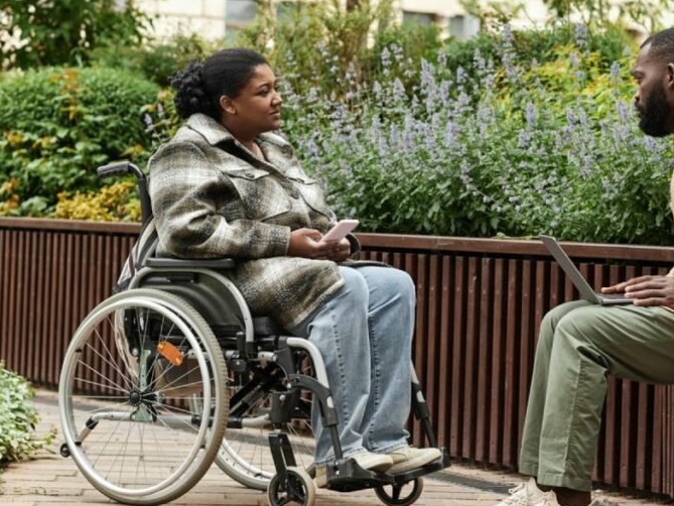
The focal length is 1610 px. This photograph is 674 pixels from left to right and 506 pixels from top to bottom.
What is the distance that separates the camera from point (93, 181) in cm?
1038

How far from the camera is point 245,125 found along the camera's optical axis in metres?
5.55

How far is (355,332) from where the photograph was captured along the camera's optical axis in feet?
17.0

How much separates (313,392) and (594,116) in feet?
9.53

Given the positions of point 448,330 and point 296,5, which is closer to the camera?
point 448,330

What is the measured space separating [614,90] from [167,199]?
122 inches

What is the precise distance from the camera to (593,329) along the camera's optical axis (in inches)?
183

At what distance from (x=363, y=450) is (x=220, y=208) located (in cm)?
96

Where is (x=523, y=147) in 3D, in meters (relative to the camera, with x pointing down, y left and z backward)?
(-0.47, -0.82, -7.10)

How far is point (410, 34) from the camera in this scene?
1214 cm

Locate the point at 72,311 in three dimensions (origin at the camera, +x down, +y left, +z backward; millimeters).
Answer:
(317, 1426, -8696)

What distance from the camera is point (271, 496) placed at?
521 cm

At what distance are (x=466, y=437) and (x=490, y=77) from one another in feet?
7.55

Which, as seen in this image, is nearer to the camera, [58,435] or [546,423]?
[546,423]

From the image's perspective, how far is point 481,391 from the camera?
6.43 metres

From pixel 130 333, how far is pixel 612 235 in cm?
206

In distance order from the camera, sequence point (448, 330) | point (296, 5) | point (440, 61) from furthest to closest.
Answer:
point (296, 5) > point (440, 61) > point (448, 330)

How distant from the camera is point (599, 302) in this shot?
15.8 feet

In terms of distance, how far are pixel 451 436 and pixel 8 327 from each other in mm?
3425

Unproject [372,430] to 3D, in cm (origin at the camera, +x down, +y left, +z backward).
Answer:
(57, -11, -517)

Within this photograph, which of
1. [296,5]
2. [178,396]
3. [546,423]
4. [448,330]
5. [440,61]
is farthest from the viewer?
[296,5]

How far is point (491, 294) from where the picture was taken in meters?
6.43

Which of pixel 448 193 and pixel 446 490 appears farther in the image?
pixel 448 193
